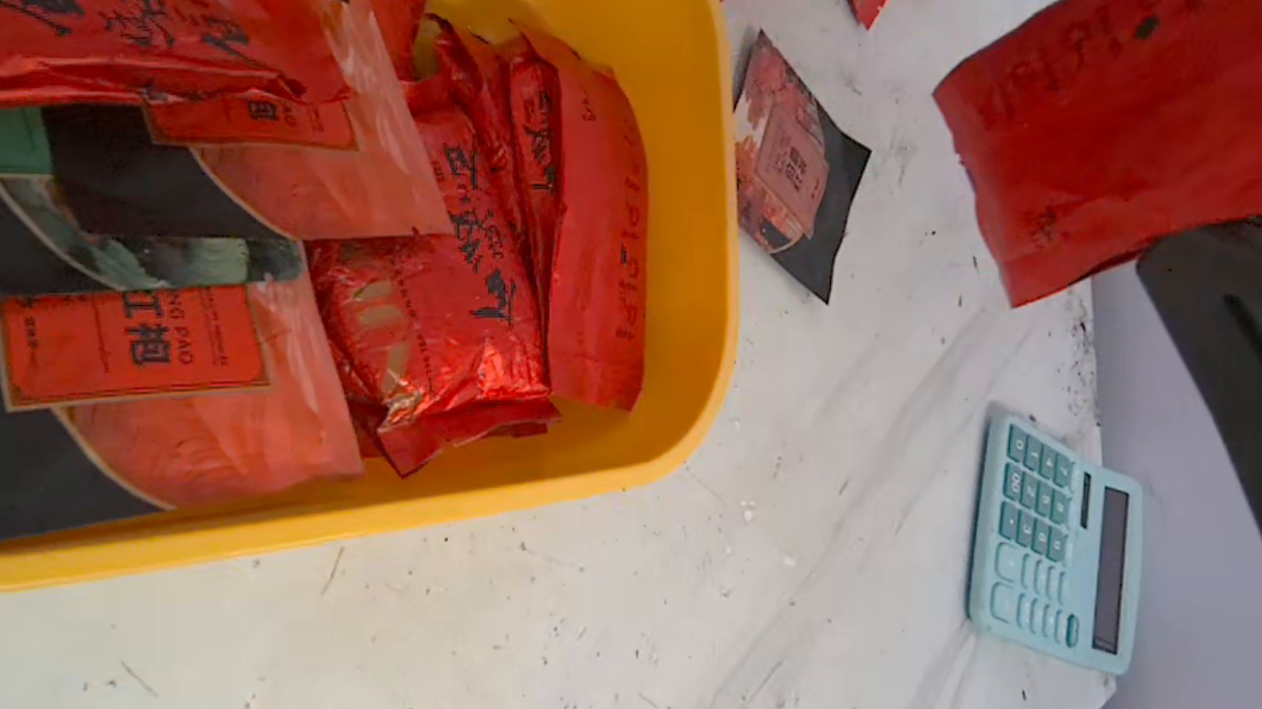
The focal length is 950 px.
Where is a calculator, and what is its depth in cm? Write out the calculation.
Location: (1059, 564)
Opposite edges: (1045, 652), (1071, 452)
Size in the image = √((1071 - 1045)² + (652 - 452)²) = 202 px
Actual size ≈ 11.7 cm
Depth = focal length × actual size / size in the image = 950 × 11.7 / 202 = 55.0 cm
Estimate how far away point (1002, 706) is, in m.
0.564
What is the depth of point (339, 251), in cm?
22.2
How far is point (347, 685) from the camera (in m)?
0.269
